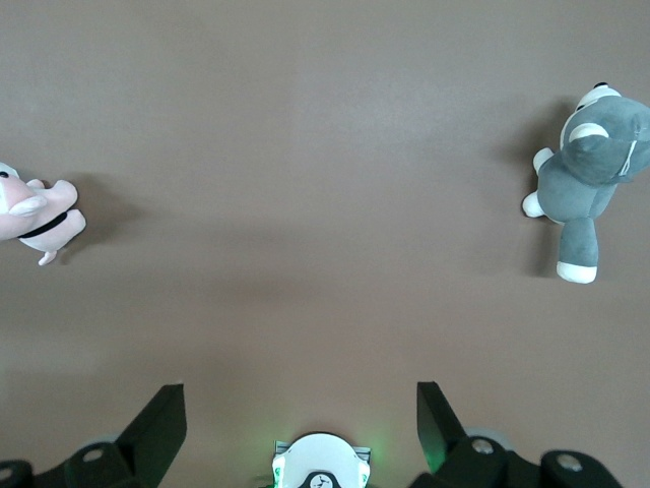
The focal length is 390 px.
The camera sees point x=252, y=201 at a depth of 661 millimeters.
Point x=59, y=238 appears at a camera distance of 628 millimeters.
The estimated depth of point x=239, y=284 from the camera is 692 millimeters.
